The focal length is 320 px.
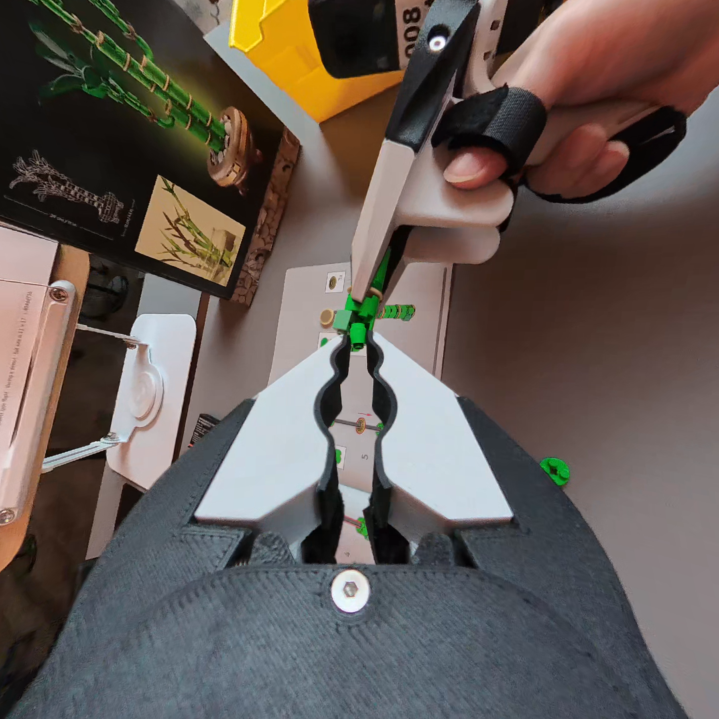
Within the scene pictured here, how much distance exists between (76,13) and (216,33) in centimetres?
41.6

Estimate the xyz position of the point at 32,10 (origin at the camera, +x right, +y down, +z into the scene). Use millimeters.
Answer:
(-191, -204, 194)

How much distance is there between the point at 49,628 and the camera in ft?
6.484

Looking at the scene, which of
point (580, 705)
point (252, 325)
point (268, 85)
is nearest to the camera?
point (580, 705)

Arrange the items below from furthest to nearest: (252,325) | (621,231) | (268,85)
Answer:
(268,85) → (252,325) → (621,231)

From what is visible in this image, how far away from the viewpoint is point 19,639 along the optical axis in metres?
2.139

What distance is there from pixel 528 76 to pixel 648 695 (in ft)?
0.575

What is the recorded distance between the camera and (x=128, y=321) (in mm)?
2036

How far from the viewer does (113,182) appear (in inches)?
9.54

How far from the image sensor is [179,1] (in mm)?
2166

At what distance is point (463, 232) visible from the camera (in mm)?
172

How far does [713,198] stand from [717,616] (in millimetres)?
212

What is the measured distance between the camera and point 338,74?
205mm

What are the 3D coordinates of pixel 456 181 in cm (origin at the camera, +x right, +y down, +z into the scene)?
(4.0, -7.3, 13.5)

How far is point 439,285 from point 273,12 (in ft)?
0.773

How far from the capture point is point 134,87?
9.37 inches

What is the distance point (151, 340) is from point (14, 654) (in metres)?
3.215

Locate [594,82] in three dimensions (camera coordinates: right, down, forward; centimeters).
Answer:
(9.2, -10.9, 12.9)

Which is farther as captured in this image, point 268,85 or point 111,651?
point 268,85

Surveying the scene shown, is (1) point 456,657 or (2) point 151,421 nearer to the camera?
(1) point 456,657

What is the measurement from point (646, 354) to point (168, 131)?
0.368 m

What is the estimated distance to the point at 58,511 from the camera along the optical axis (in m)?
2.160

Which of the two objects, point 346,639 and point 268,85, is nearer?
point 346,639
